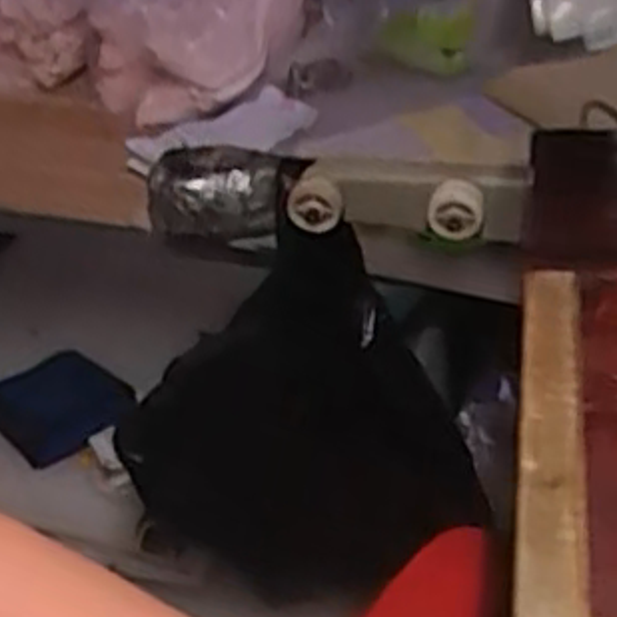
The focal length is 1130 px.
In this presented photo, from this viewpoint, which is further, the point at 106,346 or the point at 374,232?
the point at 106,346

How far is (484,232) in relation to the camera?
880mm

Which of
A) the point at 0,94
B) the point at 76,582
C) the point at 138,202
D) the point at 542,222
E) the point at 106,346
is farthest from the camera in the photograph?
the point at 106,346

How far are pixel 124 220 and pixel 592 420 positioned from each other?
663 millimetres

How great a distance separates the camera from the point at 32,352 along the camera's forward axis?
161.9 centimetres

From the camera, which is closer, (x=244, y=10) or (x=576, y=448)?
(x=576, y=448)

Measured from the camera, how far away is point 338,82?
49.28 inches

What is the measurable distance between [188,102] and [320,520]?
0.474 meters

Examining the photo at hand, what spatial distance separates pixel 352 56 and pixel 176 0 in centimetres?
24.2

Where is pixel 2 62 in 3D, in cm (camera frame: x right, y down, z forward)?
(-35.1, -28.3, 133.9)

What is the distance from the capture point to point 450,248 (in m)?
1.022

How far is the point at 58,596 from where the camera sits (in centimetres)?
40.4

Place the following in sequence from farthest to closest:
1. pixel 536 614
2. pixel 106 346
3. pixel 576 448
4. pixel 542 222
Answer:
pixel 106 346, pixel 542 222, pixel 576 448, pixel 536 614

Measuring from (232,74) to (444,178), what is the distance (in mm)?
447

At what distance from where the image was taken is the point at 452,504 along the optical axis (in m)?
1.134

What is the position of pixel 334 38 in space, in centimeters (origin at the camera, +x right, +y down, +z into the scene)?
(3.2, -32.7, 138.4)

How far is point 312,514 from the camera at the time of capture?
44.87 inches

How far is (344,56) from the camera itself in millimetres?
1384

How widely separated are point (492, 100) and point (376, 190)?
0.422m

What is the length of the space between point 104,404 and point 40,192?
1.148 ft

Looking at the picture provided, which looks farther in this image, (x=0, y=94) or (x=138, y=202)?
(x=0, y=94)

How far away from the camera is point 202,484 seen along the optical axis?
44.87 inches

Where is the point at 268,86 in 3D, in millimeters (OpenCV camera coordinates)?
(-43, -242, 1250)
